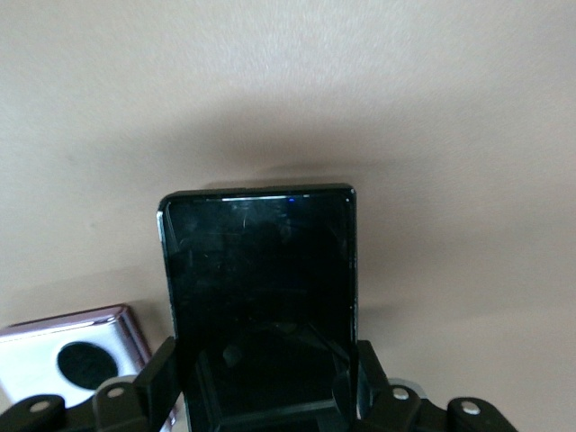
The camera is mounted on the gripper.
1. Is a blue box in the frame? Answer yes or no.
No
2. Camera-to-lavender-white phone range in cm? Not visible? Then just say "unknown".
Somewhere near 17.7 centimetres.
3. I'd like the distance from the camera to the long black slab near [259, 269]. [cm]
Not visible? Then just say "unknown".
The camera is 13.1 centimetres from the long black slab near [259, 269].
